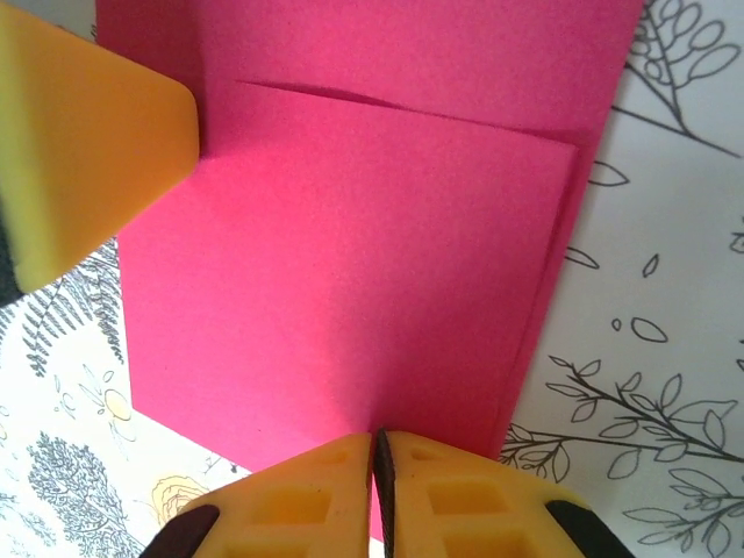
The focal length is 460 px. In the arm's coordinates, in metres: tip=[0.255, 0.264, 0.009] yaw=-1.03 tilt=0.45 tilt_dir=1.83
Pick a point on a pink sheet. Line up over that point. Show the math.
Pink sheet: pixel (347, 273)
Spot straight below the gripper: (381, 451)
Offset right in the image ≈ -0.005 m
Offset up in the image ≈ 0.039 m
Image right, in the arm's axes = (cos(yaw), sin(yaw)) = (cos(-1.03), sin(-1.03)) = (0.515, -0.857)
Image up, in the arm's axes = (-sin(yaw), cos(yaw)) = (0.857, 0.515)
Move = offset right × image right + offset up × image up = -0.005 × (0.515, -0.857) + 0.039 × (0.857, 0.515) = (0.031, 0.024) m
New position = tip + move = (0.255, 0.264) + (0.031, 0.024) = (0.286, 0.288) m
Distance to move = √(0.031² + 0.024²) = 0.039 m
Lined up before moving (within 0.02 m)? 0.039 ≥ 0.02, so no
